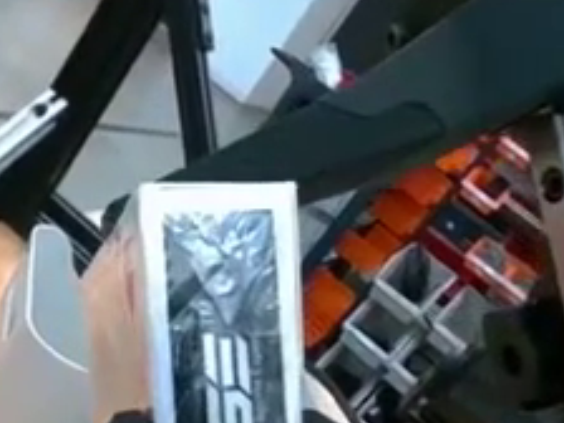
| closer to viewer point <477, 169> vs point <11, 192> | Point <11, 192>. |
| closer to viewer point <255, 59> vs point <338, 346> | Point <338, 346>. |
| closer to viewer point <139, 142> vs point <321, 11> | Point <139, 142>. |
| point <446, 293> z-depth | 2.2 m. |
